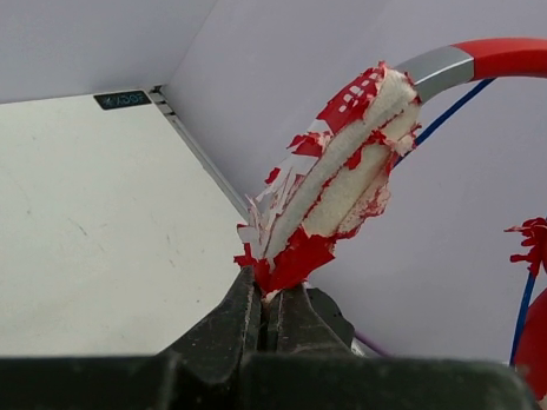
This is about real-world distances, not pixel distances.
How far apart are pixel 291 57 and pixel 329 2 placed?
10.5 cm

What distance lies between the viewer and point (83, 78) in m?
0.77

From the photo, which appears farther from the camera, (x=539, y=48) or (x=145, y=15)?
(x=145, y=15)

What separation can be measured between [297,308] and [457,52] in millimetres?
71

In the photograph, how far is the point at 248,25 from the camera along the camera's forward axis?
0.81 metres

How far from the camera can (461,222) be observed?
0.71m

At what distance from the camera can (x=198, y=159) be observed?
34.49 inches

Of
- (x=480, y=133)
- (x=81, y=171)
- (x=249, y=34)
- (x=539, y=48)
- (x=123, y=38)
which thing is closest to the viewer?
(x=539, y=48)

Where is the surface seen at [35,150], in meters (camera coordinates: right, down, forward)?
(-0.339, -0.078, 0.674)

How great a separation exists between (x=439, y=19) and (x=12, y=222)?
2.064ft

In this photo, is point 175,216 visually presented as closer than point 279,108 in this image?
Yes

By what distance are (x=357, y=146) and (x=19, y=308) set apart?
54.7 cm

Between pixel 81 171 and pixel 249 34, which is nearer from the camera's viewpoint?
pixel 81 171

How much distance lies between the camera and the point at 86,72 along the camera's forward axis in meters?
0.76

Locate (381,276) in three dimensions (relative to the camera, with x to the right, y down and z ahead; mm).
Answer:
(191, 126, 807)

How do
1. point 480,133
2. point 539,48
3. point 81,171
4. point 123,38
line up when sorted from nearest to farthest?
point 539,48 < point 480,133 < point 81,171 < point 123,38

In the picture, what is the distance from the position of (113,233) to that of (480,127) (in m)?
0.55

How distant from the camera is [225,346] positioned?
0.08 metres

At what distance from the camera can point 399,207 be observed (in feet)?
2.48

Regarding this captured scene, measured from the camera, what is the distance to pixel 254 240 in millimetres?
124

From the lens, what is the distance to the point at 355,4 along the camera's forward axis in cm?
70.2

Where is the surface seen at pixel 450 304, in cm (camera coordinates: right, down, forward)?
(29.6, 16.6, 75.3)

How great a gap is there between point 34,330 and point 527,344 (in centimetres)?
52.8
